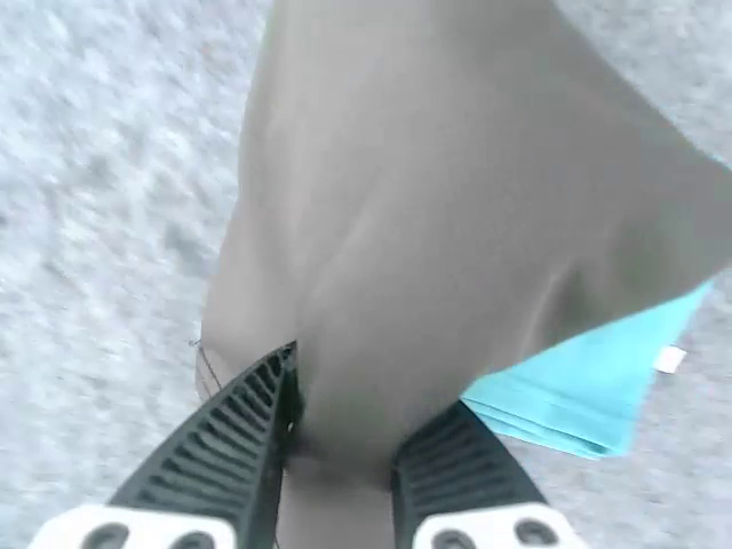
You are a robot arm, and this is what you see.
i need the depth for point (x=216, y=268)
Give it in cm. Format: JSON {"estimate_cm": 25.6}
Could you check which is nearer to the camera, point (x=674, y=352) or point (x=14, y=200)? Format: JSON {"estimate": "point (x=14, y=200)"}
So how far away from us is point (x=4, y=196) in this picture (cm)? Format: JSON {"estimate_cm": 24.1}
how far away is point (x=74, y=335) from the camera in this shot
Give it in cm. Format: JSON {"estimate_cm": 25.5}
What is the distance between the camera and point (x=79, y=80) (cm)? Format: JSON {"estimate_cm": 23.7}
Quick one: depth of point (x=182, y=165) (cm)? Format: JSON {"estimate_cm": 24.8}
